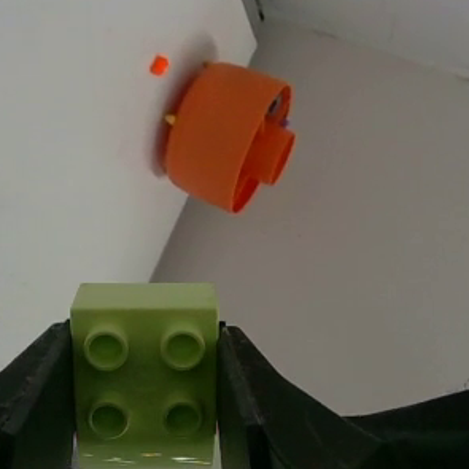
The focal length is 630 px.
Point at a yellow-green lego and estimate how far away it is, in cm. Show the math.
Position in the image: (145, 336)
Edge pixels: (143, 283), (143, 466)
Size in pixels = 466 - 283 = 183 px
Physical size ≈ 4.3 cm
Depth = focal length × physical size / size in pixels = 630 × 4.3 / 183 = 14.8 cm
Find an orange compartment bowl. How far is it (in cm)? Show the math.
Position in the image: (229, 140)
Edge pixels: (201, 200), (255, 72)
Size in pixels = √((255 - 201)² + (200 - 72)²) = 139 px
Physical size ≈ 14.0 cm
Depth = focal length × physical size / size in pixels = 630 × 14.0 / 139 = 63.5 cm
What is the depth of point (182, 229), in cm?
90.6
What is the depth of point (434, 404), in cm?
26.1
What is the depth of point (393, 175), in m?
0.838
